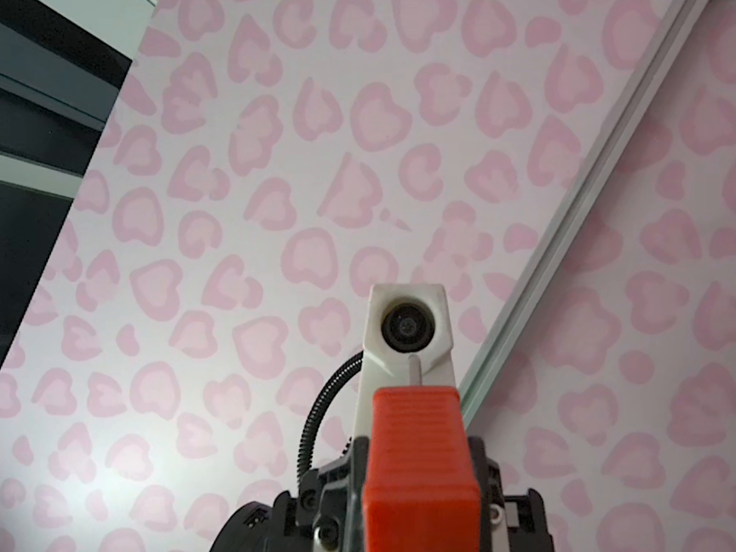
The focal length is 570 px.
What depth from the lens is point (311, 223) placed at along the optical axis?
0.691 m

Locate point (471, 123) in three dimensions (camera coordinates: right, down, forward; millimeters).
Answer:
(117, -153, 645)

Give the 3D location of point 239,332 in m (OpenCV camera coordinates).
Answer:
(-0.152, 0.068, 0.708)

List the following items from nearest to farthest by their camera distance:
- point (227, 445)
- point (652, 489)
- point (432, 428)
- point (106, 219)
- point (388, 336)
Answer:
1. point (432, 428)
2. point (388, 336)
3. point (652, 489)
4. point (227, 445)
5. point (106, 219)

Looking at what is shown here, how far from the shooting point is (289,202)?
2.296 ft

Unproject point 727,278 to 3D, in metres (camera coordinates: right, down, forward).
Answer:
(0.375, 0.004, 0.569)

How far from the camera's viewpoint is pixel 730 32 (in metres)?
0.578

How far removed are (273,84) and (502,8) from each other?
0.272 meters

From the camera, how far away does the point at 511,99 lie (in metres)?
0.634

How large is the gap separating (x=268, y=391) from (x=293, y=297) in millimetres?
110

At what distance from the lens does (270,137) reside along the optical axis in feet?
2.330

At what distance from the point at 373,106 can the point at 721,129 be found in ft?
1.217

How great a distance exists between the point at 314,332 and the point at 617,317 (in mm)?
342

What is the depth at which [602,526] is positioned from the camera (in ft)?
1.927

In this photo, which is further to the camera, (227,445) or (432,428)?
(227,445)

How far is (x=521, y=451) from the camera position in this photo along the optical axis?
24.25 inches

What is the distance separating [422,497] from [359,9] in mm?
672

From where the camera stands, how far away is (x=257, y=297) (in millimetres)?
705

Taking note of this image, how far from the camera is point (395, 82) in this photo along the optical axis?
0.671 metres

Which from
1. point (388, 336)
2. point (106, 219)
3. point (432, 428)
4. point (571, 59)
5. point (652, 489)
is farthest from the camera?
point (106, 219)

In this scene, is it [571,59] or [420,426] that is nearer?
[420,426]

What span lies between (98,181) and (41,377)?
249 mm
